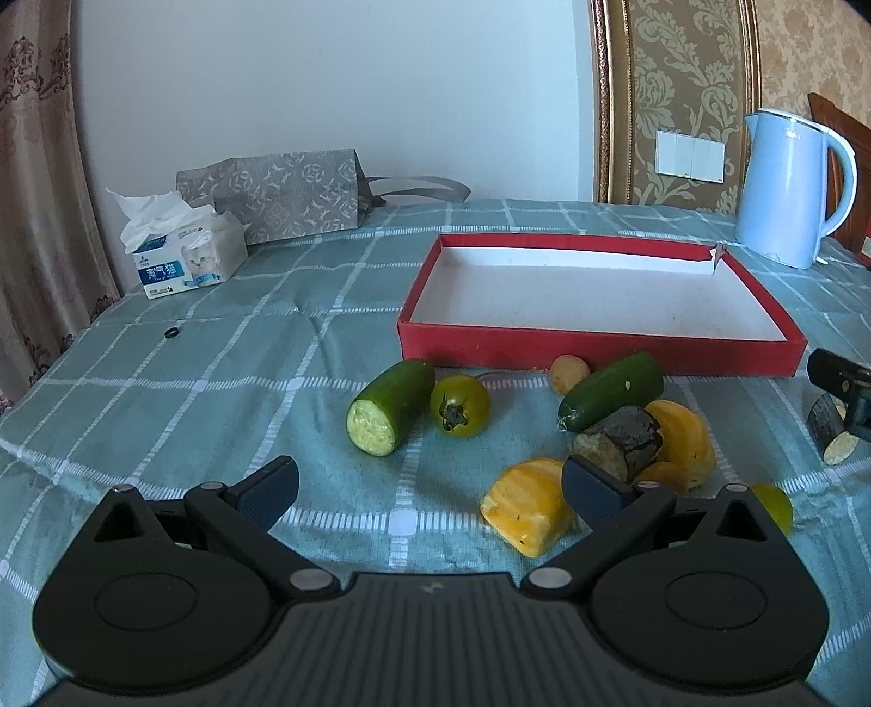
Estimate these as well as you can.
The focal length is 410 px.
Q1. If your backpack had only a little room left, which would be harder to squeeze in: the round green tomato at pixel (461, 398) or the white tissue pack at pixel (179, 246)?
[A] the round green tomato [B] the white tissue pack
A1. B

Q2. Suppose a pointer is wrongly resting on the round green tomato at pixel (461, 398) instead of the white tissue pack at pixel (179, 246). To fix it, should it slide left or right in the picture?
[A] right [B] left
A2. B

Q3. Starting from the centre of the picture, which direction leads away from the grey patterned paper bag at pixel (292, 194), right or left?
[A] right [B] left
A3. A

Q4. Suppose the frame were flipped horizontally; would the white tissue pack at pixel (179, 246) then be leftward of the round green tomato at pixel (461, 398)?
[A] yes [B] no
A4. B

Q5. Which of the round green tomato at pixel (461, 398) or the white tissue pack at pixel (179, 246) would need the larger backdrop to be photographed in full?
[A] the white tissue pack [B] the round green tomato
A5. A

